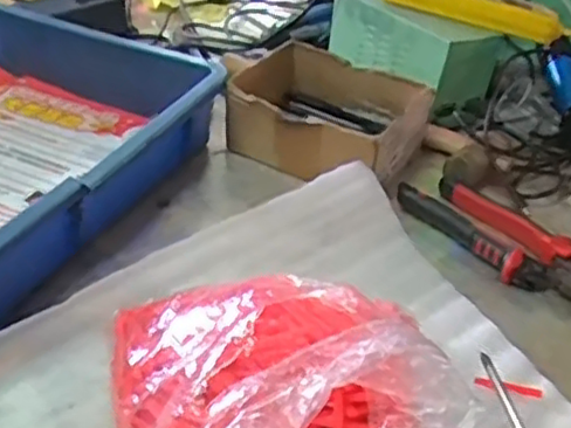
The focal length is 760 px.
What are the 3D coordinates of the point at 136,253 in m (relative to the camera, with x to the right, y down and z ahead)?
(-0.116, 0.031, 0.597)

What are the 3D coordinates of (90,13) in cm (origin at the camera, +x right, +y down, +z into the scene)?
(-22.4, -23.1, 88.3)

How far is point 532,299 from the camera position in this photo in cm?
57.7

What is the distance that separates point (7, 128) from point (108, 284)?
27.2 cm

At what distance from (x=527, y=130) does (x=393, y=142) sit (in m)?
0.144

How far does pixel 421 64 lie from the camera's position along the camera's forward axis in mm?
752

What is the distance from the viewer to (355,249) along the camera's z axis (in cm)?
59.9

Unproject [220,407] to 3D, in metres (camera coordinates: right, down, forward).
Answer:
(-0.032, 0.095, 0.375)

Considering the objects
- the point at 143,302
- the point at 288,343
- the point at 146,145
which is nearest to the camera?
the point at 288,343

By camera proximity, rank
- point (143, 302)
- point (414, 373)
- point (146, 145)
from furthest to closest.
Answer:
point (146, 145) → point (143, 302) → point (414, 373)

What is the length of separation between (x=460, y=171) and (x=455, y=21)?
0.660 ft

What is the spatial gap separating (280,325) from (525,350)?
0.189 m

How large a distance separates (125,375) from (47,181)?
263 millimetres

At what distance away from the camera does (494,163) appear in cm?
69.4

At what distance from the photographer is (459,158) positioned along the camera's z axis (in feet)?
2.199

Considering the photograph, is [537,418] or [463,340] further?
[463,340]

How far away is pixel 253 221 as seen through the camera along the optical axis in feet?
1.941

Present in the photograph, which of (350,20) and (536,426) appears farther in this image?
(350,20)

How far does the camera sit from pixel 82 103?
76.8cm

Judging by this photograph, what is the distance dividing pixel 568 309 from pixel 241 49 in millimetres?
463

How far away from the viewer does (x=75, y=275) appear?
22.56 inches

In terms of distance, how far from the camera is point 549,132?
2.471ft

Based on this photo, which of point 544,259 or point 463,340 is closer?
point 463,340
